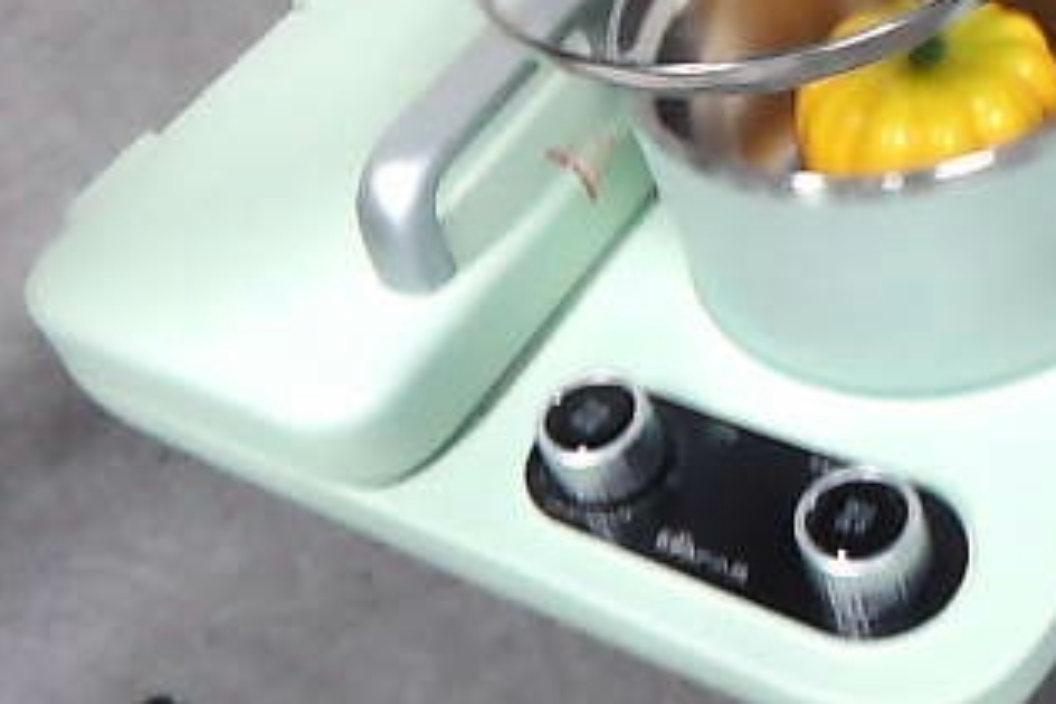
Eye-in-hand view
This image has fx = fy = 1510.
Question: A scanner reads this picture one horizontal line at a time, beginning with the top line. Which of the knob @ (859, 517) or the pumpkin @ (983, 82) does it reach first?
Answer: the pumpkin

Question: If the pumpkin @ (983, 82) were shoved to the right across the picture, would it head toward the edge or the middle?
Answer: the edge

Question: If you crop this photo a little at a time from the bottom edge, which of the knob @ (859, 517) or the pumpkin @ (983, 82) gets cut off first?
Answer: the knob

